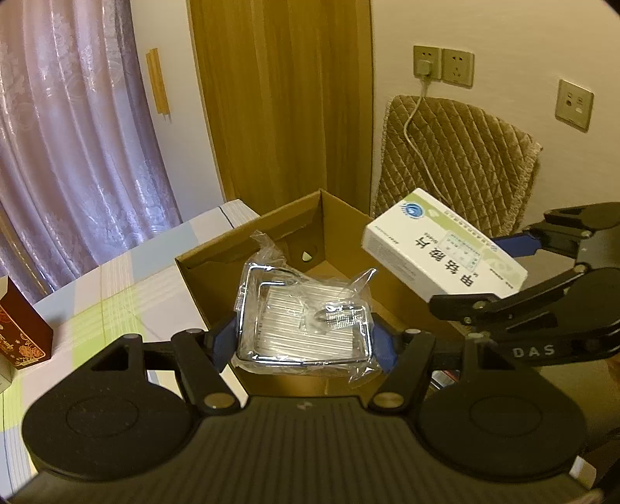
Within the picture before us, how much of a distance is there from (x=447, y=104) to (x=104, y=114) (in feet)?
4.194

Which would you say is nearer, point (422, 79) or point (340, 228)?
point (340, 228)

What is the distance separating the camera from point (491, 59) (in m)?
0.430

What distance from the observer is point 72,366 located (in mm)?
312

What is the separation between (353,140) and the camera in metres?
0.793

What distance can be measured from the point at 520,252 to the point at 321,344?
16.6 centimetres

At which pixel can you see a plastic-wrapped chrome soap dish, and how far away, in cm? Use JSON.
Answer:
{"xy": [302, 326], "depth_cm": 14.1}

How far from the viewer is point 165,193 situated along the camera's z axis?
132.0 cm

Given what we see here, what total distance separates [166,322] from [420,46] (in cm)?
80.2

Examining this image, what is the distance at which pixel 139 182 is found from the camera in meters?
1.199

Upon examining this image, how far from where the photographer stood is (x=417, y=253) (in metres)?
0.187

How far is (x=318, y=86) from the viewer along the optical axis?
625mm

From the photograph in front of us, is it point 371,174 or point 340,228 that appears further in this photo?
point 371,174

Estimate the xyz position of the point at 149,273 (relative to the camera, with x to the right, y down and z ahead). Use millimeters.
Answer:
(-282, 48, 469)

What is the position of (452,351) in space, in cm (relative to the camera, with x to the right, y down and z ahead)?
(5.0, 3.5, 8.3)

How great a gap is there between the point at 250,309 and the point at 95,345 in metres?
0.384

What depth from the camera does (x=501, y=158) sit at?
483 millimetres

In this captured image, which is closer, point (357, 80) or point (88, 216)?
point (357, 80)

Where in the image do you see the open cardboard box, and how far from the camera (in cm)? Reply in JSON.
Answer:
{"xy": [217, 268], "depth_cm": 33.5}
